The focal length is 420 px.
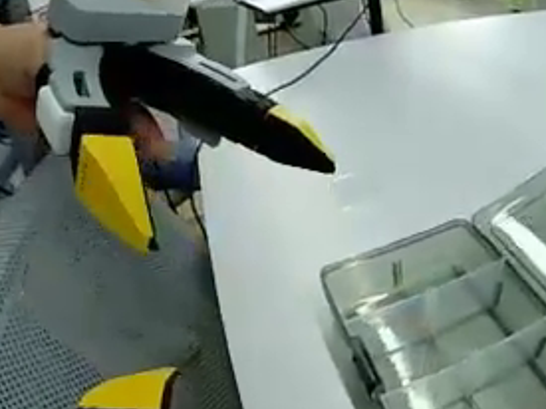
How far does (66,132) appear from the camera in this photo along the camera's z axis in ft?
0.485

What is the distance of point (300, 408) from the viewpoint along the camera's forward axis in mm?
253

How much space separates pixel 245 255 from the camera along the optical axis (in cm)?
38.4

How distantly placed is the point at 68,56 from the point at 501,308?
1.010 ft

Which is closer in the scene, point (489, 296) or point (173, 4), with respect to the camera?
point (173, 4)

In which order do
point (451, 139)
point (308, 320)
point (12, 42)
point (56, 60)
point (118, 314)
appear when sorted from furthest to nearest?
point (451, 139)
point (308, 320)
point (118, 314)
point (12, 42)
point (56, 60)

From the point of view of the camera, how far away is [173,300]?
334 millimetres

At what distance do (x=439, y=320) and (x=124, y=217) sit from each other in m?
0.223

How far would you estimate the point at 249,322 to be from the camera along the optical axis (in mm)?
321

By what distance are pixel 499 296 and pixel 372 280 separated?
0.093 m

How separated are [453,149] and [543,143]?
0.367 ft

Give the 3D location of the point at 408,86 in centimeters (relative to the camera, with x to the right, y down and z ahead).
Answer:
(20.3, -18.3, 60.0)

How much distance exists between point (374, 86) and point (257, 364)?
1.564 feet

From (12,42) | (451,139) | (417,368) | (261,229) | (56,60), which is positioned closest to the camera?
(56,60)

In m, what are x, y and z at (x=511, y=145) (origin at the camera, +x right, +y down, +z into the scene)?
(0.271, -0.067, 0.421)

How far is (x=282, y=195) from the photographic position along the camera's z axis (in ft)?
1.455

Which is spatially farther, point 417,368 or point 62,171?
point 62,171

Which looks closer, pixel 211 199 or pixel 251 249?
pixel 251 249

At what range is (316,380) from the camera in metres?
0.267

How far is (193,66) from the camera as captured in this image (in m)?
0.239

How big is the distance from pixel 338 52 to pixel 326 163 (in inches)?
24.97

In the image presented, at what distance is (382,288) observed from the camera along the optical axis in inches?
11.95

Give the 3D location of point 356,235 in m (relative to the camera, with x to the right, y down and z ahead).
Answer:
(0.074, 0.028, 0.369)
